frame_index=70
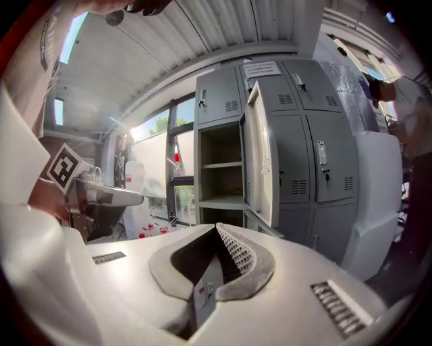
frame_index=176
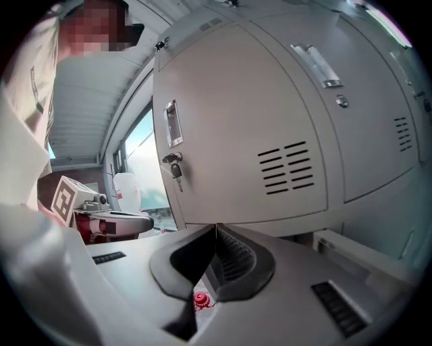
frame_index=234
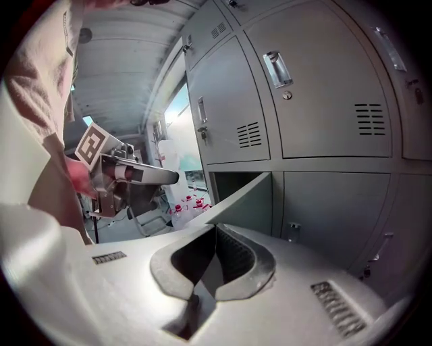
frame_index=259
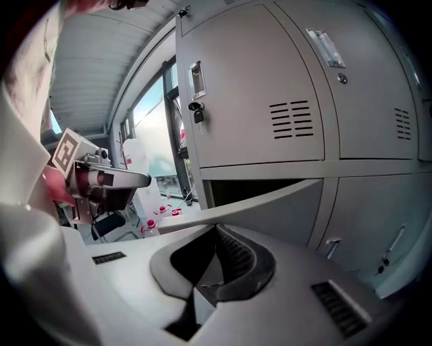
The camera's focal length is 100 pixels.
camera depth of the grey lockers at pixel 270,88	5.3 inches
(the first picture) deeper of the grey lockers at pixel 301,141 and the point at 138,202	The grey lockers at pixel 301,141
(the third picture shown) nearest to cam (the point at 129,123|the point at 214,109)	The point at 214,109
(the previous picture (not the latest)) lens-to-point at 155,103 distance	78.8 inches
